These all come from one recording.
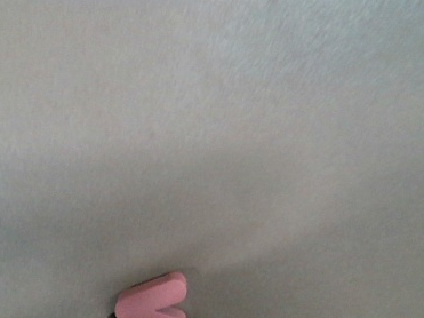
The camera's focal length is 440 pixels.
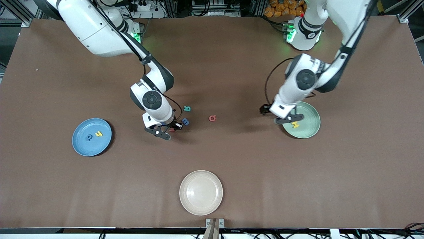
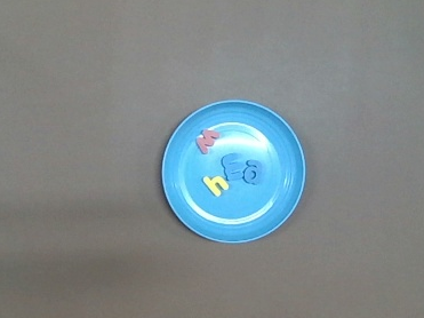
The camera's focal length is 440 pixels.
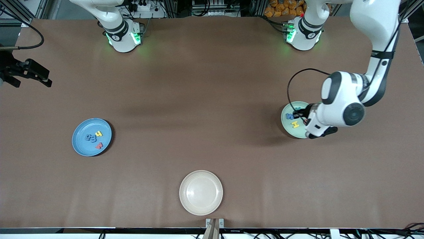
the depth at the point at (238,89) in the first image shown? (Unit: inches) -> 5.9 inches
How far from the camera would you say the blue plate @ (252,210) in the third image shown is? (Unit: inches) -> 25.0 inches
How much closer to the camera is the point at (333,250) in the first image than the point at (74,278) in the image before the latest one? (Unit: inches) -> 18.3 inches
